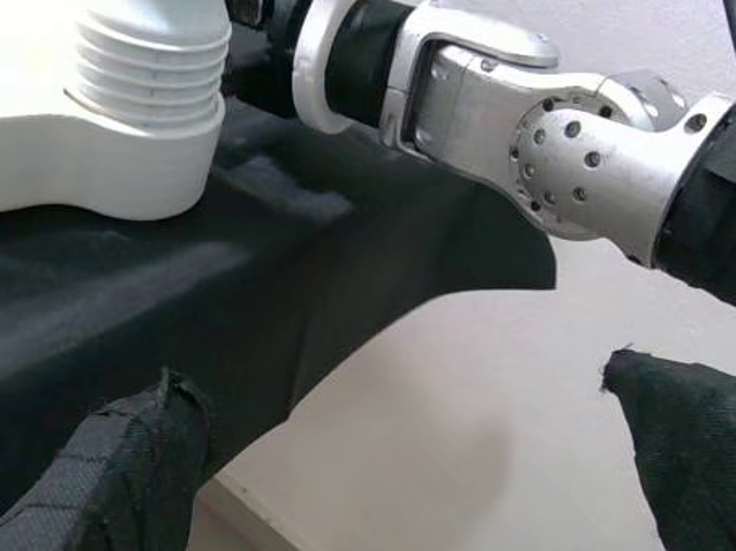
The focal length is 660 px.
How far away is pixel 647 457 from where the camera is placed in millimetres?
95

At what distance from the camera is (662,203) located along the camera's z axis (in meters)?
0.204

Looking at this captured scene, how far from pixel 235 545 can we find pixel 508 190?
750 mm

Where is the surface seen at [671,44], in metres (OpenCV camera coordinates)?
(0.183, -0.139, 0.402)

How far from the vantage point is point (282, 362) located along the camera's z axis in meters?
0.277

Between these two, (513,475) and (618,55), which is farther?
(513,475)

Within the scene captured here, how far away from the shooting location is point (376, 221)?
0.955ft

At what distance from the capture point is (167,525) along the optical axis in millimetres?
84

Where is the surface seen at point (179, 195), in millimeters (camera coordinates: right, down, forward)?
(-70, -29, 242)

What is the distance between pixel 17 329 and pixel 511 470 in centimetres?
51.0

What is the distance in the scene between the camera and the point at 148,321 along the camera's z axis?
209mm

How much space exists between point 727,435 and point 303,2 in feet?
0.740

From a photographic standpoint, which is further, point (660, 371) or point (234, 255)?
point (234, 255)

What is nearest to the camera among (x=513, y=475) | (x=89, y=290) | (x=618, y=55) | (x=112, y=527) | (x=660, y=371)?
(x=112, y=527)

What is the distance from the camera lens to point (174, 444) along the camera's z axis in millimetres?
86

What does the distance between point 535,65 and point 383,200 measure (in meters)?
0.090

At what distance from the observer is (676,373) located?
0.089 m

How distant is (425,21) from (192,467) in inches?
7.66

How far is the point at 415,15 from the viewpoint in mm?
242

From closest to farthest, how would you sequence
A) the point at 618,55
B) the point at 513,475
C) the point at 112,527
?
the point at 112,527
the point at 618,55
the point at 513,475

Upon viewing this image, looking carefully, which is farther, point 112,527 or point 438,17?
point 438,17

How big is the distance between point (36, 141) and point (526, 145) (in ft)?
0.539

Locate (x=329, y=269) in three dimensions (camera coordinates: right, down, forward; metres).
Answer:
(-0.016, -0.001, 0.277)
